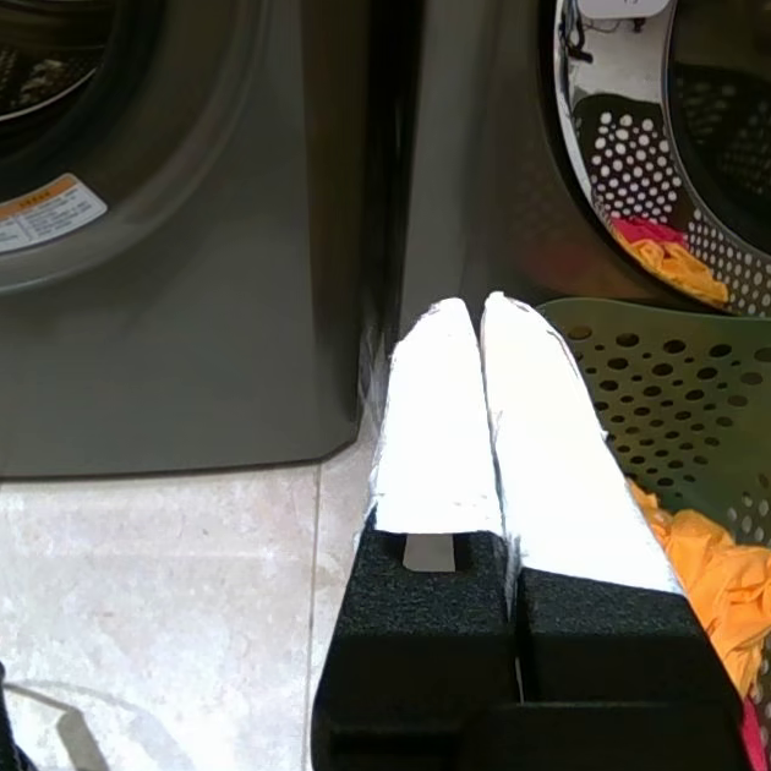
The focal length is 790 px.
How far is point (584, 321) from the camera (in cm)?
63.8
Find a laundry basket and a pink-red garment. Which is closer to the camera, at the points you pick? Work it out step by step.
Laundry basket: pixel (754, 427), depth: about 70.5 cm
Pink-red garment: pixel (634, 228), depth: about 56.2 cm
Compare the depths: 56.2 < 70.5
Closer to the camera: pink-red garment
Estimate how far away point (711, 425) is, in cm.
72.2
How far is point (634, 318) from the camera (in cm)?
63.3
